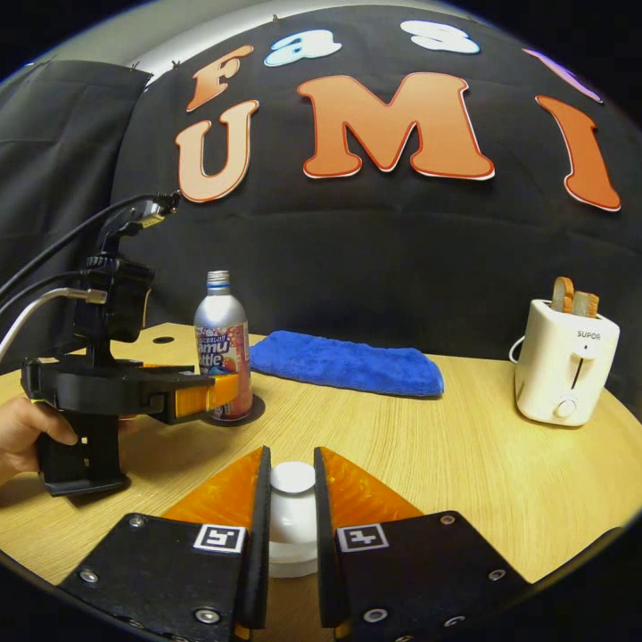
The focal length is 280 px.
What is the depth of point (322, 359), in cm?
46.8
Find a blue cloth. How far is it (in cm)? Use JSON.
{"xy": [344, 365], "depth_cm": 44.3}
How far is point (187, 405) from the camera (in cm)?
20.2
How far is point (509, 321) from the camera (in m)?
0.395
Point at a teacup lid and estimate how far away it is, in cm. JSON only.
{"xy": [292, 499], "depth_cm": 10.3}
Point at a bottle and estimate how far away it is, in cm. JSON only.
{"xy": [221, 357], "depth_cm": 29.1}
